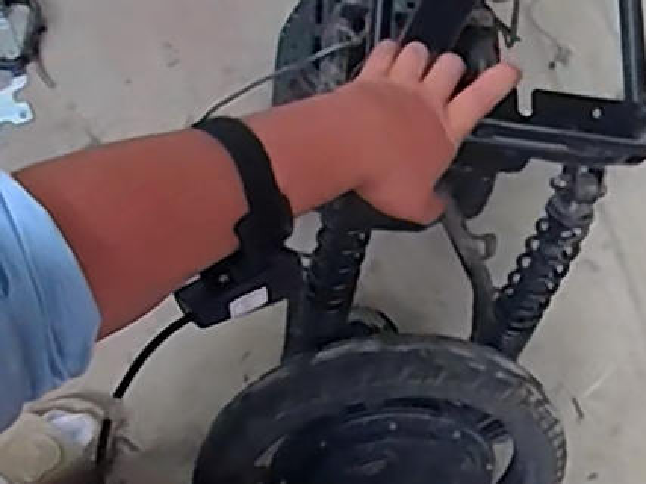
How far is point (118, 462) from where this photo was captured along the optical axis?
1038 mm

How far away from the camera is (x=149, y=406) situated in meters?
1.07

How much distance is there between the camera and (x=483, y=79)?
57.1 centimetres

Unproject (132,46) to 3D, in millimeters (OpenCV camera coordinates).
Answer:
(-291, -300, 1349)

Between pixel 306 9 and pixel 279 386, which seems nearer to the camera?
pixel 279 386

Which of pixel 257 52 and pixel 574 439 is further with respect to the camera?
pixel 257 52

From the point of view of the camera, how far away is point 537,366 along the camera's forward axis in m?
1.17

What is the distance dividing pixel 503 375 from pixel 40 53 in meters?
0.89

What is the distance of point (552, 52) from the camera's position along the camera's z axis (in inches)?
57.06

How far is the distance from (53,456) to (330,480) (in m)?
0.35

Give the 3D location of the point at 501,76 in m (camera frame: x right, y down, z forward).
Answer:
(0.119, -0.110, 0.573)

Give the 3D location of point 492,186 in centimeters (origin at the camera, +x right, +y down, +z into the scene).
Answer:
(23.6, -7.7, 119.1)

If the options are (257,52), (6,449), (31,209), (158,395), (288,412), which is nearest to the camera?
(31,209)

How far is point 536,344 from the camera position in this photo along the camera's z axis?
1181 millimetres

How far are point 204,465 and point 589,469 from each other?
1.742 ft

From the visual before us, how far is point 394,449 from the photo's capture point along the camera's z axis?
2.644 ft

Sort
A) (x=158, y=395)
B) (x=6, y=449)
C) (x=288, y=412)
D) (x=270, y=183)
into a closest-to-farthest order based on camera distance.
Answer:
1. (x=270, y=183)
2. (x=288, y=412)
3. (x=6, y=449)
4. (x=158, y=395)

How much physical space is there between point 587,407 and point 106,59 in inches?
34.42

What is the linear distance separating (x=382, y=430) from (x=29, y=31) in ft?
2.80

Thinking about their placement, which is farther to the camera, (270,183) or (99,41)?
(99,41)

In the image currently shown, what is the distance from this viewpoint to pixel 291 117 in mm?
477

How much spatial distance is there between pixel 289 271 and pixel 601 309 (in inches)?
32.49

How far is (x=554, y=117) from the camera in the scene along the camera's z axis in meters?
0.62
